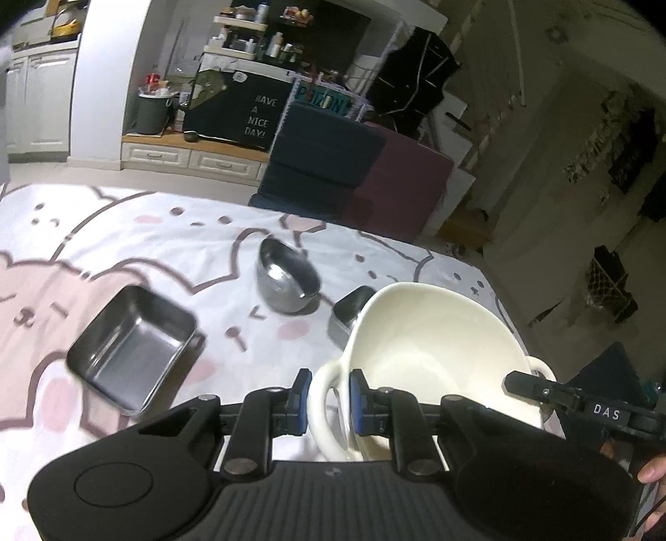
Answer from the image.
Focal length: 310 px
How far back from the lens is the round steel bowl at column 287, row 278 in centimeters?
46.9
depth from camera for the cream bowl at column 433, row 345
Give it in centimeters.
22.0
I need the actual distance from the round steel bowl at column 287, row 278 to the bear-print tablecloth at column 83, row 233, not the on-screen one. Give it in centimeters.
34.3
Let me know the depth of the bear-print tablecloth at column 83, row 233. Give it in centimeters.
36.1
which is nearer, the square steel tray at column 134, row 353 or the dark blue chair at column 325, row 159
square steel tray
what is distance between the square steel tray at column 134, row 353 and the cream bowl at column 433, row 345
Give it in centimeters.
31.0
